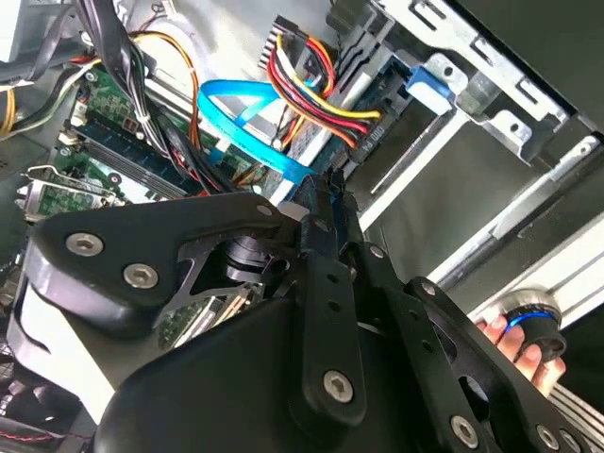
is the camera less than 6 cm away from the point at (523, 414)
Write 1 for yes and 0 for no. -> 0
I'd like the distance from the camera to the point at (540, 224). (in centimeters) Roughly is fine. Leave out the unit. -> 15
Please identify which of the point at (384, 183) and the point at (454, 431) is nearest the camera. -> point at (454, 431)
